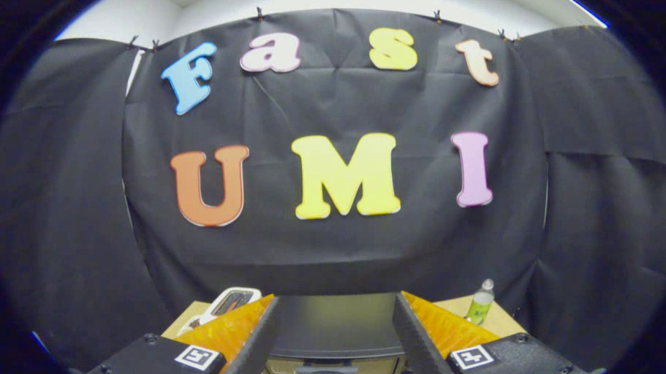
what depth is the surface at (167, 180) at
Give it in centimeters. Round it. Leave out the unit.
70
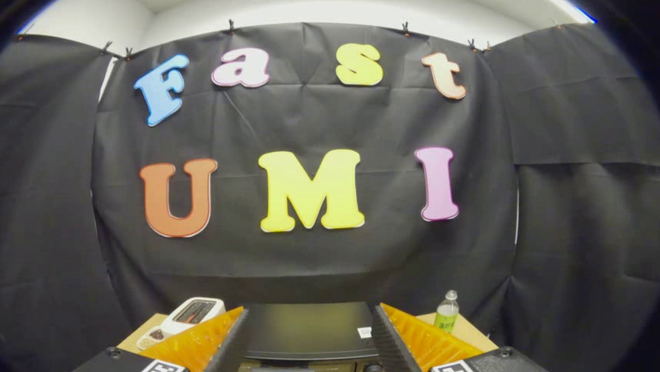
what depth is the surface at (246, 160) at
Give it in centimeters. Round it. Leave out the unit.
82
